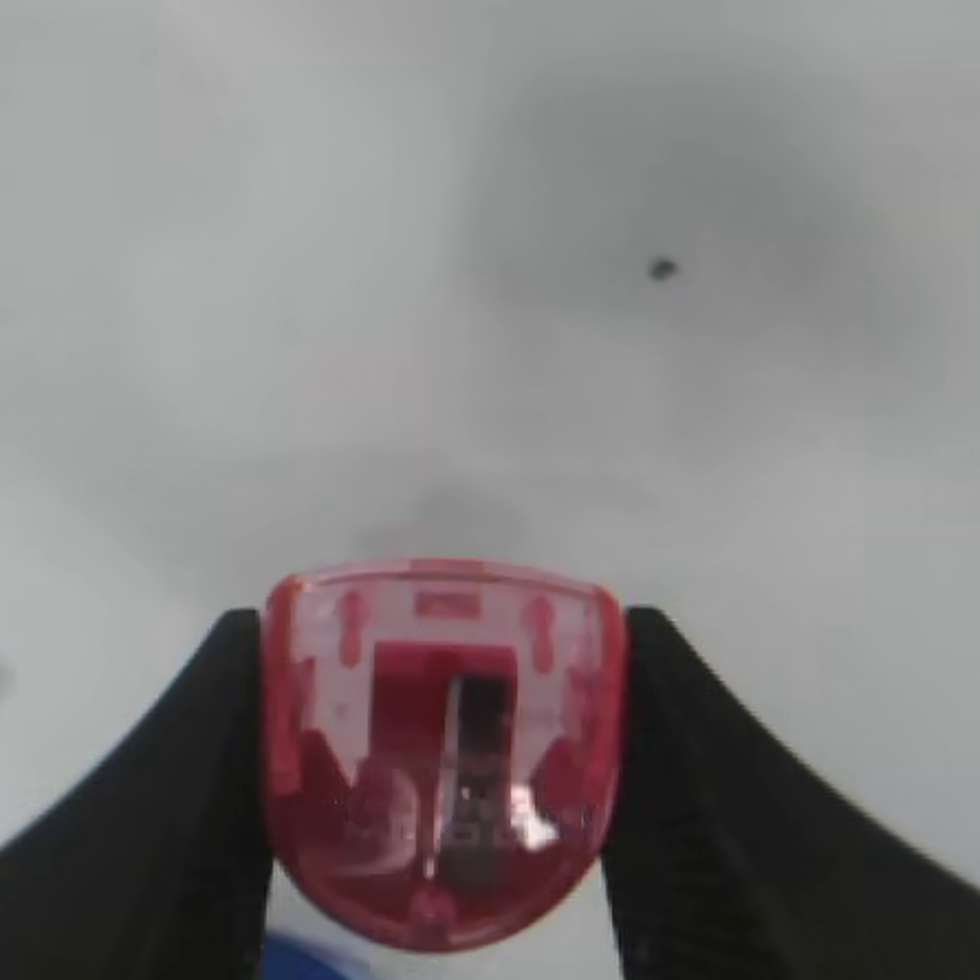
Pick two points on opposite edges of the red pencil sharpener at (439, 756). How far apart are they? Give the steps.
Physical size: about 3.3 cm
Endpoints: (265, 756), (619, 756)
Size in the image = 619 - 265 = 354 px
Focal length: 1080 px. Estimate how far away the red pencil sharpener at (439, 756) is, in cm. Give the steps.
Depth = focal length * physical size / size in the image = 1080 * 3.3 / 354 = 10.1 cm
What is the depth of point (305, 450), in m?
0.15
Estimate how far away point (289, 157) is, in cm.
13.4
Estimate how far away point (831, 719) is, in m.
0.17
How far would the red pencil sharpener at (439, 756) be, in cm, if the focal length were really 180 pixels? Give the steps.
Depth = focal length * physical size / size in the image = 180 * 3.3 / 354 = 1.7 cm
